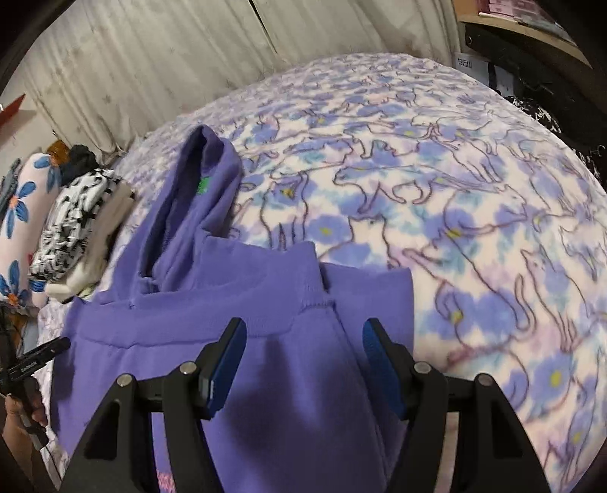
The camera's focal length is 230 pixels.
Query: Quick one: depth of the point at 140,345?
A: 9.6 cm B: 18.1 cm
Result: B
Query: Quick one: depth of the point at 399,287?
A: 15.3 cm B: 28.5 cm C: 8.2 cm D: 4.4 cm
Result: A
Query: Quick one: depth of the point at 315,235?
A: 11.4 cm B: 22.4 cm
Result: B
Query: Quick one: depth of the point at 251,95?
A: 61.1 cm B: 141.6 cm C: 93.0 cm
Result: A
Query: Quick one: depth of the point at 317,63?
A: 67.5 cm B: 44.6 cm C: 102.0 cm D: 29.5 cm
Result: A
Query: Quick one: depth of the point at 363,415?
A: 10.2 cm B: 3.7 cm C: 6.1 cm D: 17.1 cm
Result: A
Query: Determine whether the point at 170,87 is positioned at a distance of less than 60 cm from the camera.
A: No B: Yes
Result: A
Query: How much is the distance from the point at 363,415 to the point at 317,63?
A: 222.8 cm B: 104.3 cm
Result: B
